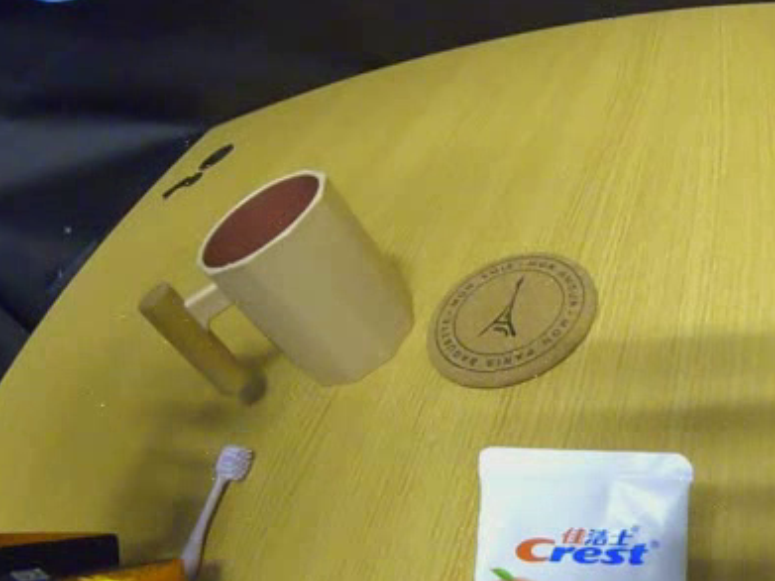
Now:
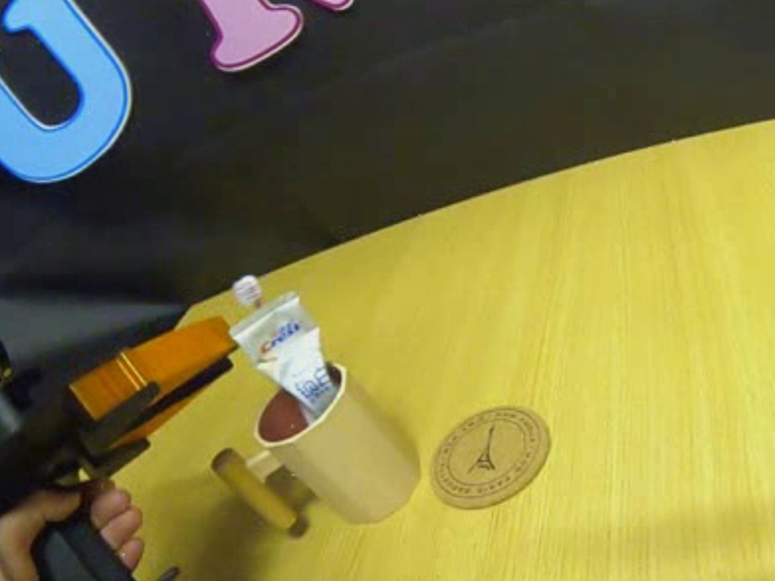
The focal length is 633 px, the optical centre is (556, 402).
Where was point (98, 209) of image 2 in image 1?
[115, 25]
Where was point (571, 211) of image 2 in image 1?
[661, 50]
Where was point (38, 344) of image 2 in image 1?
[39, 171]
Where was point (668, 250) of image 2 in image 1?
out of view
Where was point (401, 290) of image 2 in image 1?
[440, 116]
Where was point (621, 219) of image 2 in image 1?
[722, 63]
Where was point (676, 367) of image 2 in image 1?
out of view
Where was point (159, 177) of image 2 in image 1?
out of view
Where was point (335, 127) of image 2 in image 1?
out of view
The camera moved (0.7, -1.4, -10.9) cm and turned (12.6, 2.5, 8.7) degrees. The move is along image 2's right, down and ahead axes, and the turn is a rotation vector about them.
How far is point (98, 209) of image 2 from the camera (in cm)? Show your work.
Match in image 1: (115, 25)
Lens distortion: too large to triangulate
Estimated depth ≈ 67.1 cm
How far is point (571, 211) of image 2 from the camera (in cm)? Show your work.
Match in image 1: (661, 50)
Lens distortion: too large to triangulate
Estimated depth ≈ 63.1 cm
